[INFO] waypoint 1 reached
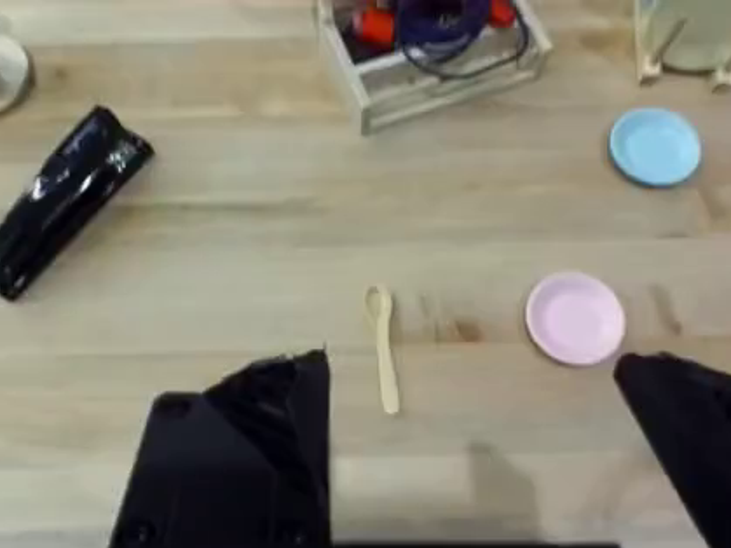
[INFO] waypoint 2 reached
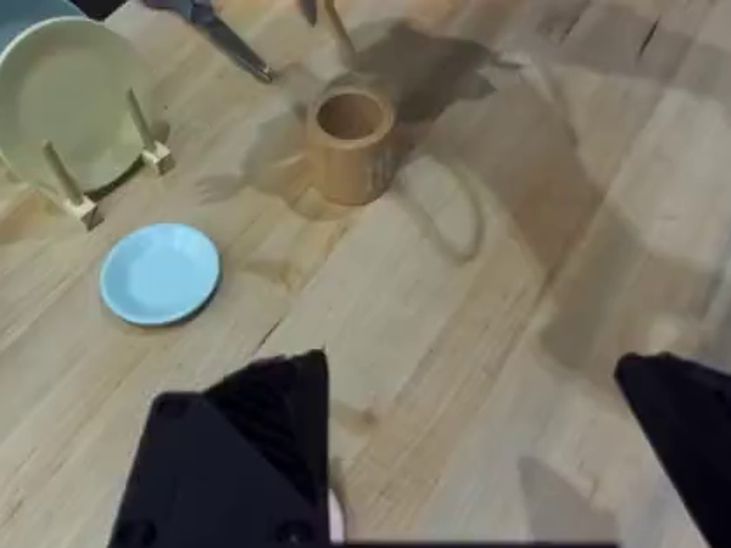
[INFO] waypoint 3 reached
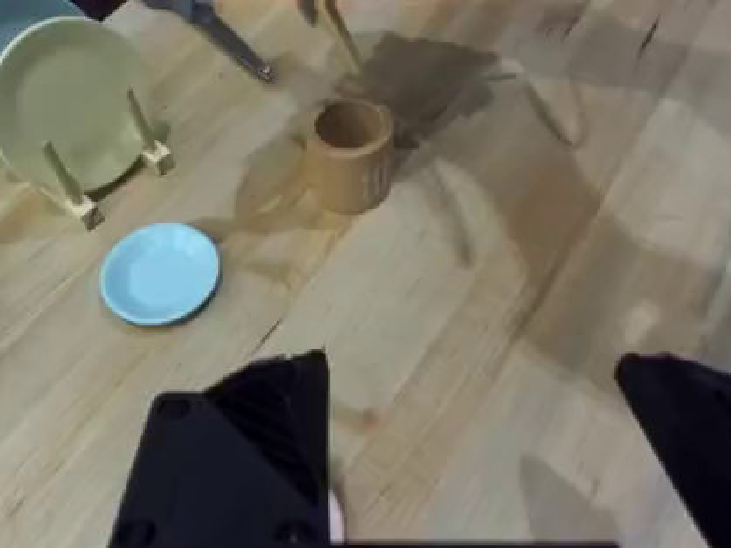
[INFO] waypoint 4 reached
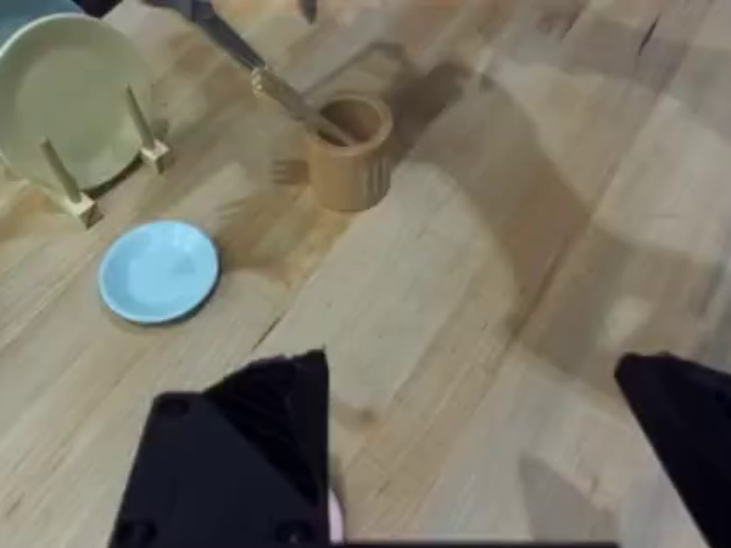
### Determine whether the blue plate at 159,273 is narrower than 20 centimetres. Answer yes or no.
yes

